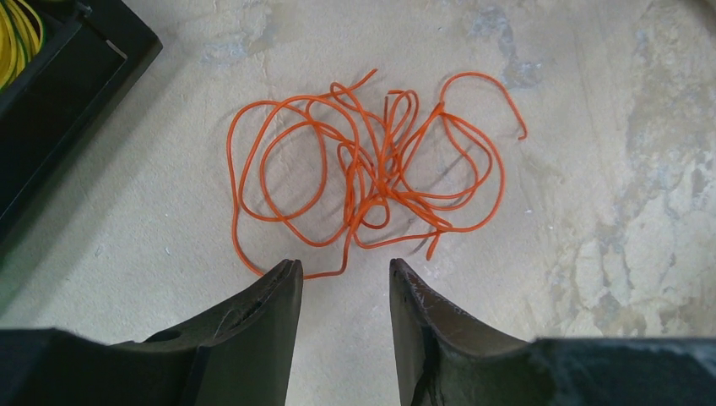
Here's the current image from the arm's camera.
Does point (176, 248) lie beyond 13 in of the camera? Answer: nope
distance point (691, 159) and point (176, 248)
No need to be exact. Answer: 14 in
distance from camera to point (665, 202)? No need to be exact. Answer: 10 in
